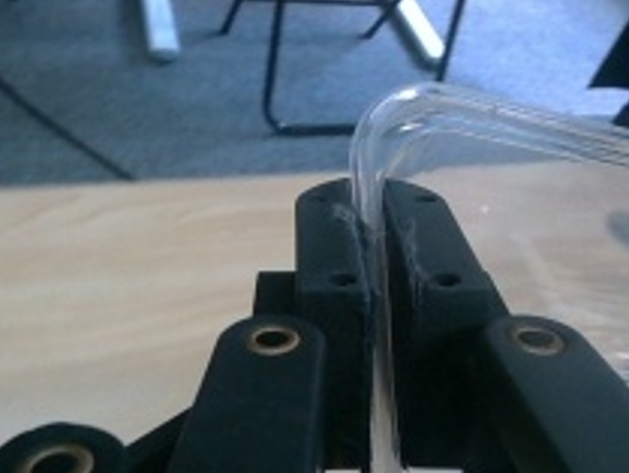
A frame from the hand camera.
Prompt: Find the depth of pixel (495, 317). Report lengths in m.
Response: About 0.08 metres.

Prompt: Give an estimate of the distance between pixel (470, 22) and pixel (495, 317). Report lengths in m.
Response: 2.07 metres

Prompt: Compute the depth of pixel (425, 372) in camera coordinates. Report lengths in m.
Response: The camera is 0.08 metres from pixel (425, 372).

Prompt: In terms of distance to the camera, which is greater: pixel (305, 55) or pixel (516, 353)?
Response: Looks like pixel (305, 55).

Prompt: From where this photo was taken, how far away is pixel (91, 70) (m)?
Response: 1.43 metres or so.

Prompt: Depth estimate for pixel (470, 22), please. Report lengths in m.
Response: 1.99 metres.

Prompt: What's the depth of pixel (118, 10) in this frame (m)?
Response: Close to 1.60 metres.

